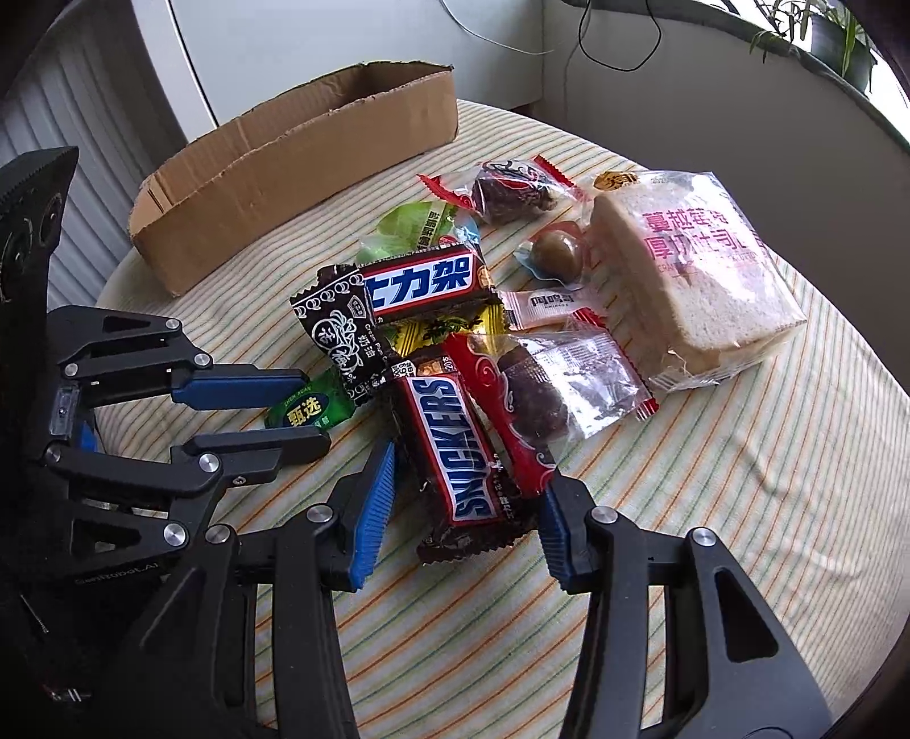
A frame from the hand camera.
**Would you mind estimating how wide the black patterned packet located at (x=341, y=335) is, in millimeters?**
That'd be about 24 mm.

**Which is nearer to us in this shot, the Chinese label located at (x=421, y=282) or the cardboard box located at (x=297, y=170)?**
The Chinese label, I think.

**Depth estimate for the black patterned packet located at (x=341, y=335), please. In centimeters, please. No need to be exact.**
That's 12 cm.

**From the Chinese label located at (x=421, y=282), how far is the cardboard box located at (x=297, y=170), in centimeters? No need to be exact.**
Looks like 13 cm.

